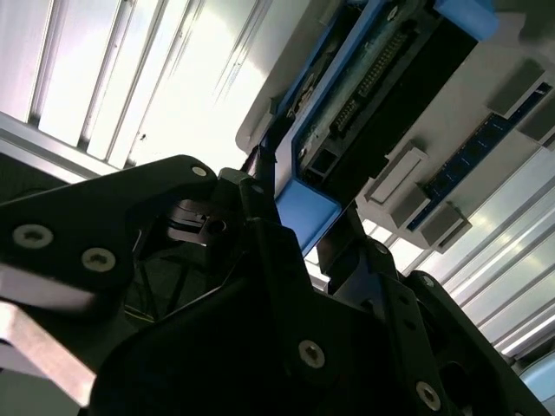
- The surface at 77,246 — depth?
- approx. 64 millimetres
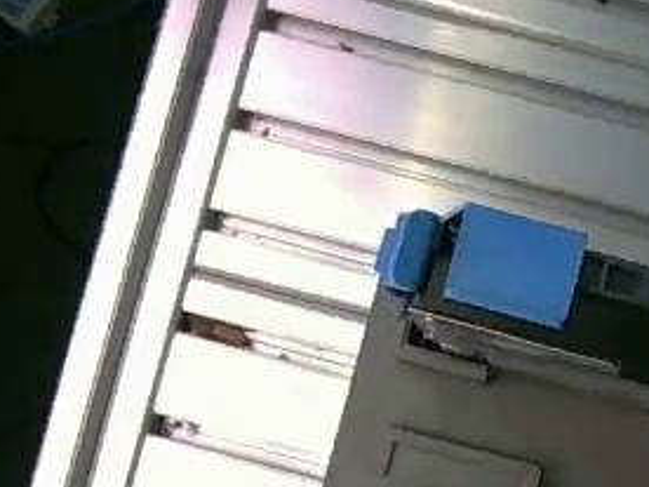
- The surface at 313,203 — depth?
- approx. 364 millimetres
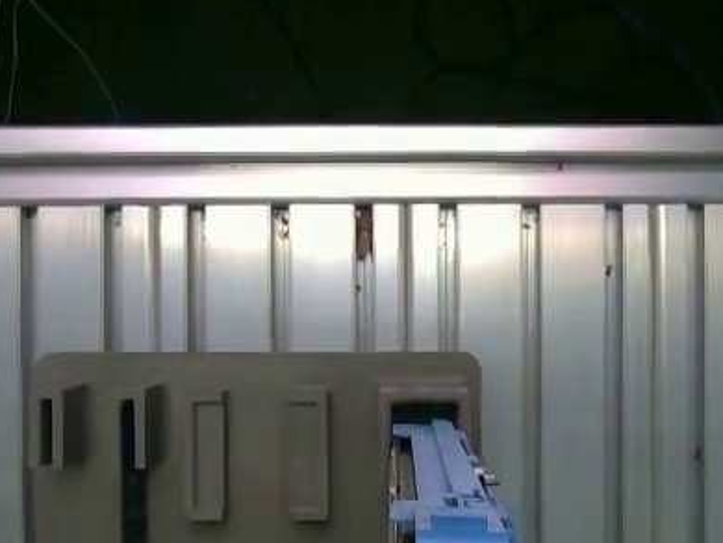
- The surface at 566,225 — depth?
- approx. 350 millimetres
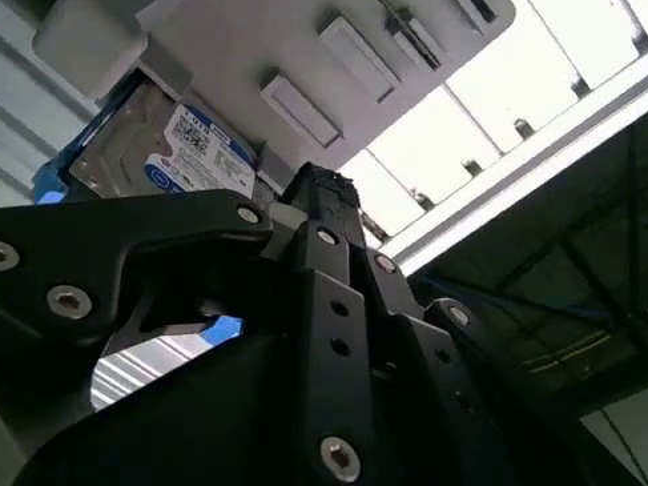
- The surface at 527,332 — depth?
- approx. 1515 millimetres
